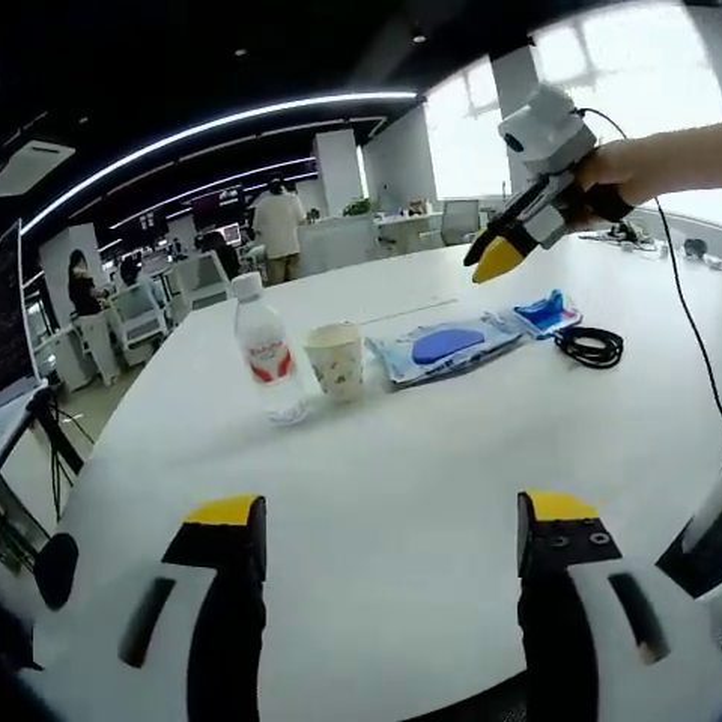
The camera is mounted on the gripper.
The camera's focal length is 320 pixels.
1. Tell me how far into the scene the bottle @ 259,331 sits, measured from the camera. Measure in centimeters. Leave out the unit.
30.1
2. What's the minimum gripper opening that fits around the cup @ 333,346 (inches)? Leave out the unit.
2.2
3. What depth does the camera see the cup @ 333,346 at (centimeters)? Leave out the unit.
34.4
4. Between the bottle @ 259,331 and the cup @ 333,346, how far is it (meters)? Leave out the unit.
0.083
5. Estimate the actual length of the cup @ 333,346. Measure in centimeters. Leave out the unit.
9.1
